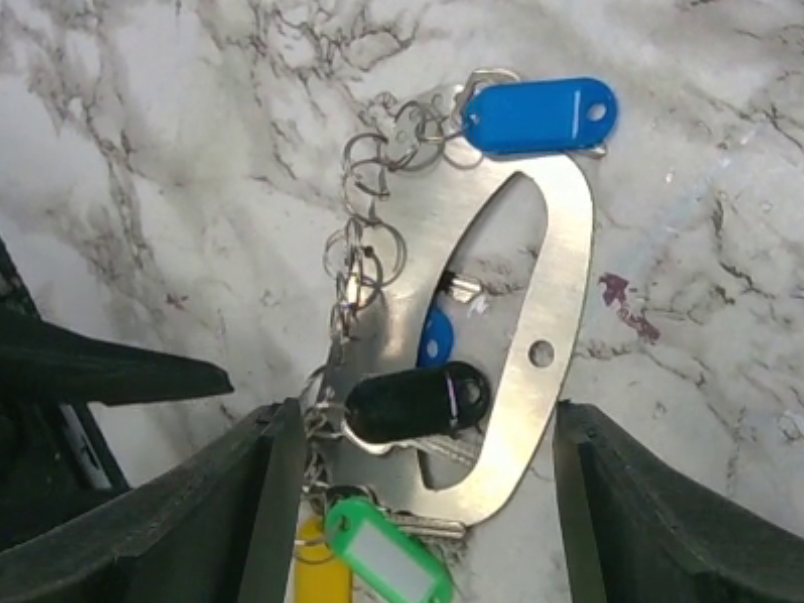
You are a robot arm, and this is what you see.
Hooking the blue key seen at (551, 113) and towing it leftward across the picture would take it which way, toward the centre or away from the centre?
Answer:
toward the centre
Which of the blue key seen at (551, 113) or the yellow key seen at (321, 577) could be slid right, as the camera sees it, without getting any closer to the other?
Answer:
the blue key
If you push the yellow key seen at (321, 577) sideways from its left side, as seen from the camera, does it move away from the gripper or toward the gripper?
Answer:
toward the gripper
